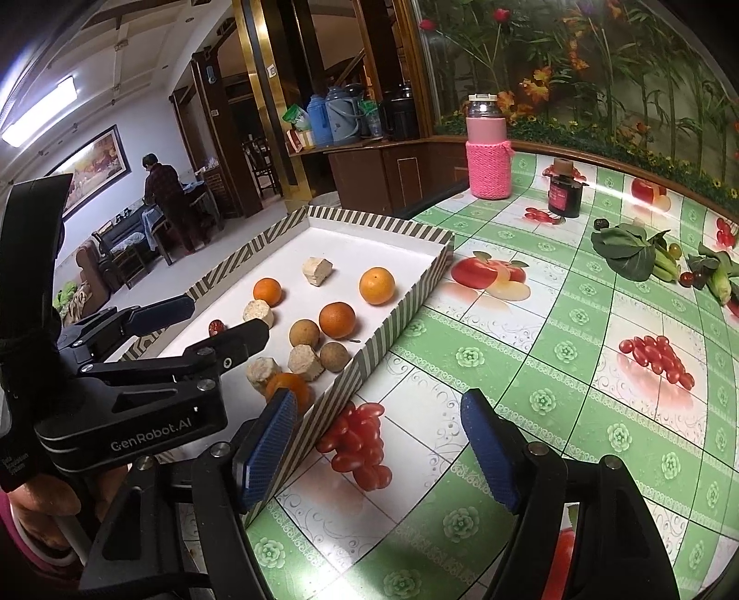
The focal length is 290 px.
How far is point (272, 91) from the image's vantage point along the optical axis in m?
1.449

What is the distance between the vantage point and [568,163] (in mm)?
307

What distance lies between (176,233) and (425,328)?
356.2cm

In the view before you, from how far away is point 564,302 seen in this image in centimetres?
22.8

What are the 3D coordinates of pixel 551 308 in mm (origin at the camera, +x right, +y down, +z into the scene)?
(161, -9, 228)

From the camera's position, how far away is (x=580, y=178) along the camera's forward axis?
399mm

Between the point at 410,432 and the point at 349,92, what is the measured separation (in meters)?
1.725

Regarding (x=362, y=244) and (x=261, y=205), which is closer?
(x=362, y=244)

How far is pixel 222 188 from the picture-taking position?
3126 millimetres

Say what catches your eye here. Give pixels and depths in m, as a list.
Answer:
- table (530, 323): 0.220 m

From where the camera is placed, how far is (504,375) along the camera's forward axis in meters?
0.190

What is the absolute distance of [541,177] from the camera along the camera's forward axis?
1.497ft

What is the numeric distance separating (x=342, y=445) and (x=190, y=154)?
5146 millimetres

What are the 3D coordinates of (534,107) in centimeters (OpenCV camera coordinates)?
(66.9, -89.7, 82.1)

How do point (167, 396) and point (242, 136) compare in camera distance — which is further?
point (242, 136)

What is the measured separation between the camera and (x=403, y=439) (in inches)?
6.67

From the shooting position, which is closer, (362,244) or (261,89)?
(362,244)

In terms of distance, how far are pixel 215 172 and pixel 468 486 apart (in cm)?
416.7
